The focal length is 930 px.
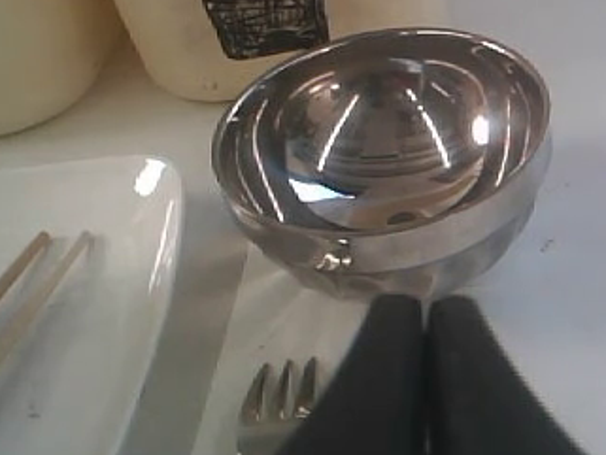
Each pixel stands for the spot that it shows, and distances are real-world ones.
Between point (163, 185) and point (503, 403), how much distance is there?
359mm

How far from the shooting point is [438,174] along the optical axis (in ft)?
1.15

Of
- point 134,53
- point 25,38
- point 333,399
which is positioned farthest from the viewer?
point 134,53

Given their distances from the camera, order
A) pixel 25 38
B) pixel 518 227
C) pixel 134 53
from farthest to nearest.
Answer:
1. pixel 134 53
2. pixel 25 38
3. pixel 518 227

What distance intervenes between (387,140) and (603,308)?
10.5 cm

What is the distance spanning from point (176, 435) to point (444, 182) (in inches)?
5.08

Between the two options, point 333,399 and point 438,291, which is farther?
point 438,291

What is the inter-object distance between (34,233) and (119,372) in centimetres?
10.4

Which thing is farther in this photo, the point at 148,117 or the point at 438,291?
the point at 148,117

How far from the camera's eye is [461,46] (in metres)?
0.36

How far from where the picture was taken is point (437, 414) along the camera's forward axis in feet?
0.31

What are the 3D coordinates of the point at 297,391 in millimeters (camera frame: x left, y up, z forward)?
(1, -57, 341)

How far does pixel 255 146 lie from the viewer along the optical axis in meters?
0.36

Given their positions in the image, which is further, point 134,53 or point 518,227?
point 134,53

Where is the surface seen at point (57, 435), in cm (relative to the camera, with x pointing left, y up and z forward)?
(8.4, -7.1, 35.2)

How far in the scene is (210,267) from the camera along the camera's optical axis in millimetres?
402

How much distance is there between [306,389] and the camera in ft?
1.11

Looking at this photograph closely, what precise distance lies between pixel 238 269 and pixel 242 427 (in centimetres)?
8.0

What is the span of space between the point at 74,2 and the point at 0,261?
0.14 m

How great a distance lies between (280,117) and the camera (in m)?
0.37

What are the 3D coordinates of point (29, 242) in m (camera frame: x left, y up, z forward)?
(0.120, -0.005, 0.435)

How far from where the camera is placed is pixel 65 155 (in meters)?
0.49

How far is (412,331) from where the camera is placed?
0.346 ft
